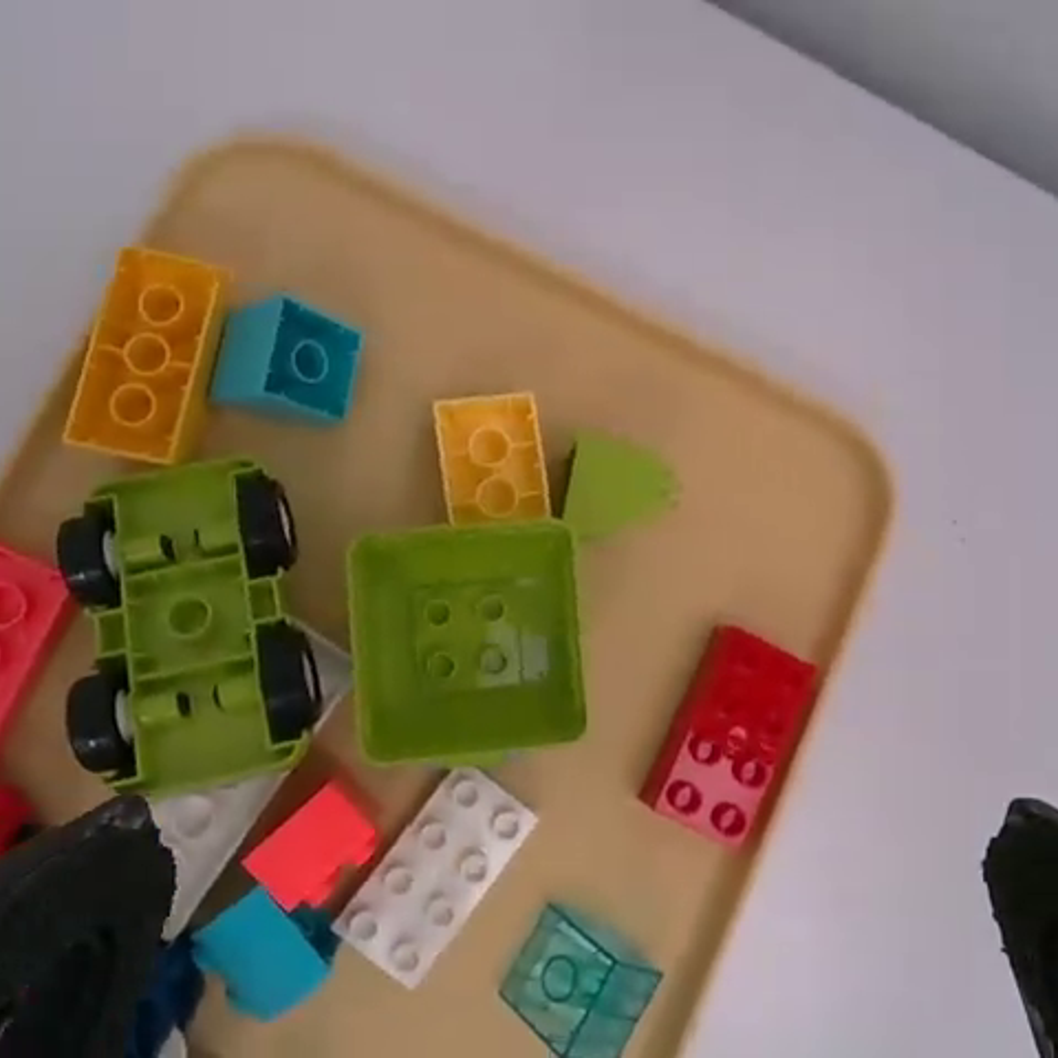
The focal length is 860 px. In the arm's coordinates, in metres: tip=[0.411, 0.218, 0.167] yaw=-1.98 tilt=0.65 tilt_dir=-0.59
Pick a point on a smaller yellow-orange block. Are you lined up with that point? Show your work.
Smaller yellow-orange block: pixel (494, 461)
Spot straight below the gripper: (504, 758)
Offset right in the picture ≈ -0.002 m
Offset up in the picture ≈ 0.090 m
Picture right, in the arm's axes = (cos(yaw), sin(yaw)) = (cos(-1.98), sin(-1.98)) = (-0.398, -0.917)
Picture up, in the arm's axes = (-sin(yaw), cos(yaw)) = (0.917, -0.398)
Move = offset right × picture right + offset up × picture up = -0.002 × (-0.398, -0.917) + 0.090 × (0.917, -0.398) = (0.083, -0.034) m
Target = tip + move = (0.411, 0.218) + (0.083, -0.034) = (0.494, 0.184) m
Distance to move = √(0.083² + (-0.034)²) = 0.090 m
Lined up (within 0.02 m)? 0.090 ≥ 0.02, so no
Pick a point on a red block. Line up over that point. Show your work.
Red block: pixel (728, 737)
Spot straight below the gripper: (504, 758)
Offset right in the picture ≈ 0.073 m
Offset up in the picture ≈ 0.003 m
Picture right, in the arm's axes = (cos(yaw), sin(yaw)) = (cos(-1.98), sin(-1.98)) = (-0.398, -0.917)
Picture up, in the arm's axes = (-sin(yaw), cos(yaw)) = (0.917, -0.398)
Move = offset right × picture right + offset up × picture up = 0.073 × (-0.398, -0.917) + 0.003 × (0.917, -0.398) = (-0.026, -0.068) m
Target = tip + move = (0.411, 0.218) + (-0.026, -0.068) = (0.385, 0.150) m
Distance to move = √((-0.026)² + (-0.068)²) = 0.073 m
Lined up before the move (within 0.02 m)? 0.073 ≥ 0.02, so no
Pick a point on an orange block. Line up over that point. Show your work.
Orange block: pixel (148, 353)
Spot straight below the gripper: (504, 758)
Offset right in the picture ≈ -0.109 m
Offset up in the picture ≈ 0.122 m
Picture right, in the arm's axes = (cos(yaw), sin(yaw)) = (cos(-1.98), sin(-1.98)) = (-0.398, -0.917)
Picture up, in the arm's axes = (-sin(yaw), cos(yaw)) = (0.917, -0.398)
Move = offset right × picture right + offset up × picture up = -0.109 × (-0.398, -0.917) + 0.122 × (0.917, -0.398) = (0.155, 0.051) m
Target = tip + move = (0.411, 0.218) + (0.155, 0.051) = (0.566, 0.269) m
Distance to move = √(0.155² + 0.051²) = 0.163 m
Lined up before the move (within 0.02 m)? 0.163 ≥ 0.02, so no
